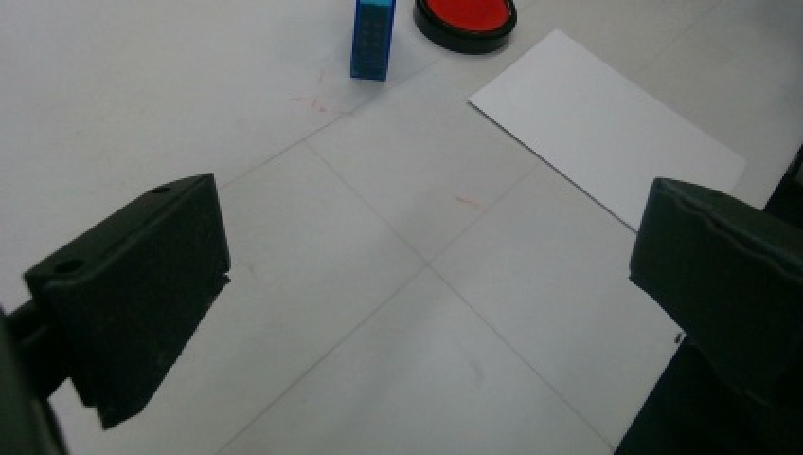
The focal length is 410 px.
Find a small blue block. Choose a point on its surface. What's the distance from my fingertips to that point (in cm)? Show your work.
Where the fingertips would meet: pixel (419, 209), depth ≈ 10.8 cm
Small blue block: pixel (372, 36), depth ≈ 21.9 cm
Ahead = object depth − fingertip depth = 21.9 − 10.8 = 11.1 cm
Right of the fingertips ≈ -2.0 cm
Down from the fingertips ≈ -9.7 cm
Distance = √(ahead² + right² + down²) = √(11.1² + (-2.0)² + (-9.7)²) = 14.9 cm
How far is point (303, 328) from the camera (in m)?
0.167
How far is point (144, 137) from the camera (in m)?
0.198
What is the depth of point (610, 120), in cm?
25.4
